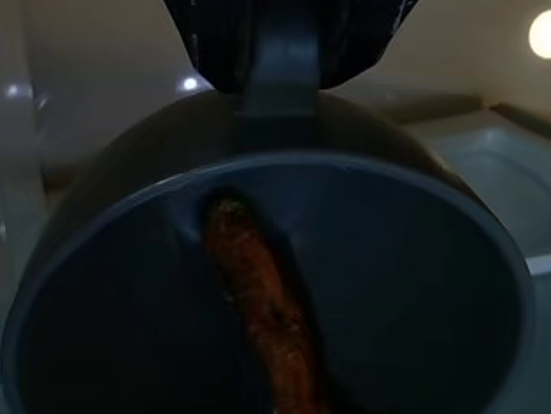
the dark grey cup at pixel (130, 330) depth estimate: 7.0 in.
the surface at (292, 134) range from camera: 3.9 in.
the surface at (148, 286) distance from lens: 7.2 in.
